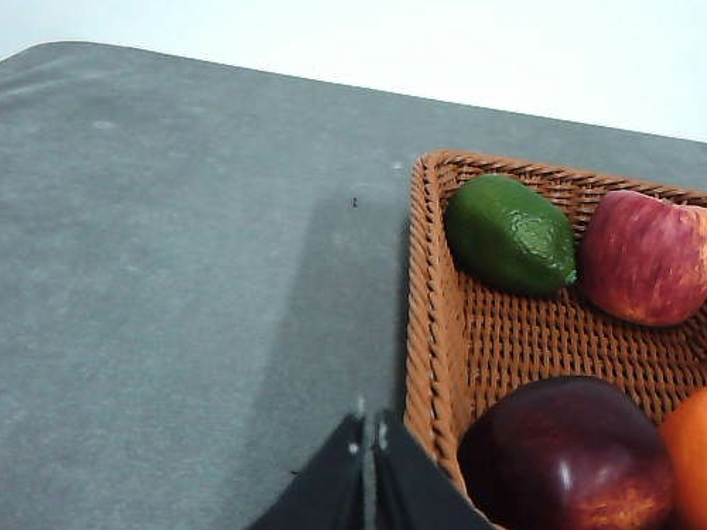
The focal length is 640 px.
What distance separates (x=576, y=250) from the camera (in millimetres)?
364

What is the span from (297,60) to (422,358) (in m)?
0.551

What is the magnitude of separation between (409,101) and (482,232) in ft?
1.275

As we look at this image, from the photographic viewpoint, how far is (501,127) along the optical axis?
2.207ft

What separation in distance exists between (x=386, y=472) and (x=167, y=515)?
164mm

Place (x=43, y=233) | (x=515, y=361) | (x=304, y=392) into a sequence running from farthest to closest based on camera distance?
1. (x=43, y=233)
2. (x=515, y=361)
3. (x=304, y=392)

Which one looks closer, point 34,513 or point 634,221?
point 34,513

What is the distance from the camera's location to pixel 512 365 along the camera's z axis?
31.6 cm

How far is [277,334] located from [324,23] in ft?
1.504

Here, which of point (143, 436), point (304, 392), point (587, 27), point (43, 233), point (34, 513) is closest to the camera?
point (34, 513)

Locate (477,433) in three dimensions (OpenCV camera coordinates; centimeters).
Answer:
(4.3, 5.9, 22.3)

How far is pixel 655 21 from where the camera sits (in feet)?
2.161

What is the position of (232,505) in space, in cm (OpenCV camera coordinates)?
(-4.5, 9.0, 24.2)

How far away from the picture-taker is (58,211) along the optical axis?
406 mm

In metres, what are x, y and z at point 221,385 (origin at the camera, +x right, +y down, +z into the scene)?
(-0.060, 0.055, 0.295)

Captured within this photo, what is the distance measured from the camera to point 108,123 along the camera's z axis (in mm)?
535

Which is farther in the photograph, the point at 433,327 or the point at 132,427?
the point at 132,427

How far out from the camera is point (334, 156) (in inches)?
21.42

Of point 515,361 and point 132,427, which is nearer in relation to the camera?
point 132,427

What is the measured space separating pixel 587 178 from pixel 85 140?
0.367 meters

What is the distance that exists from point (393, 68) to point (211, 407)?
51.6cm

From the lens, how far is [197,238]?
0.402 m

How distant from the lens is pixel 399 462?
0.102 m
